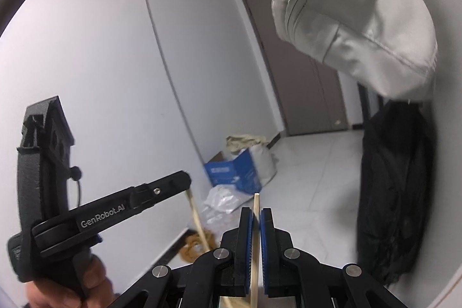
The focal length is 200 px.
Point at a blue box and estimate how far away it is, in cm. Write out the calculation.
Location: (239, 171)
Opposite edges: (211, 182), (254, 167)
Span in pixels = sqrt((254 - 211)**2 + (182 - 167)**2) = 46 px
Actual span ~ 34.3 cm
Distance = focal length * actual span / span in pixels = 200 * 34.3 / 46 = 149.1 cm
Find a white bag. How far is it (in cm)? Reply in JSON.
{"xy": [373, 32], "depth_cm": 16.6}
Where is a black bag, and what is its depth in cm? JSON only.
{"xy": [398, 149], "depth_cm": 26.1}
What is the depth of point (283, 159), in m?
2.010
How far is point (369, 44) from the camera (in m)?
0.178
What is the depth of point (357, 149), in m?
1.708
